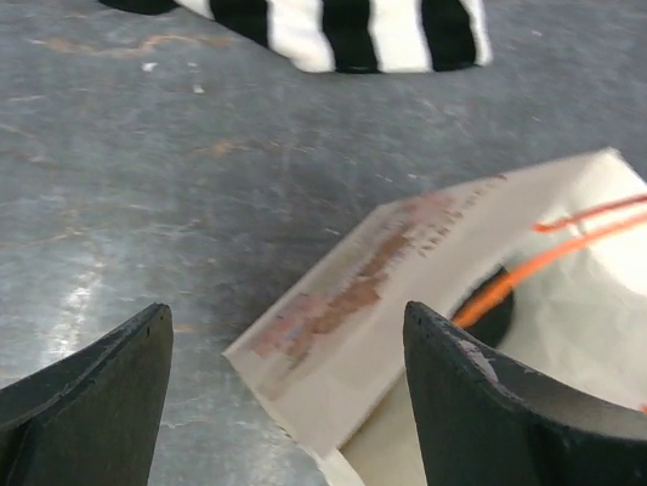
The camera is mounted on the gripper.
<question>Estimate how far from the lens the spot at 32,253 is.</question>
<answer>42.8 centimeters</answer>
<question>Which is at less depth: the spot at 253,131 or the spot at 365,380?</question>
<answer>The spot at 365,380</answer>
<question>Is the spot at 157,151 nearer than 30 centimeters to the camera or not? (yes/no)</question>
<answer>No</answer>
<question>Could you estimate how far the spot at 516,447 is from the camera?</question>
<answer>7.6 centimeters</answer>
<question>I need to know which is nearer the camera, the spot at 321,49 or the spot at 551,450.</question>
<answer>The spot at 551,450</answer>
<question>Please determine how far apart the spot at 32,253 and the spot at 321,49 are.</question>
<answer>31.9 centimeters</answer>
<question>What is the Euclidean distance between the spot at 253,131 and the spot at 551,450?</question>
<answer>45.7 centimeters</answer>
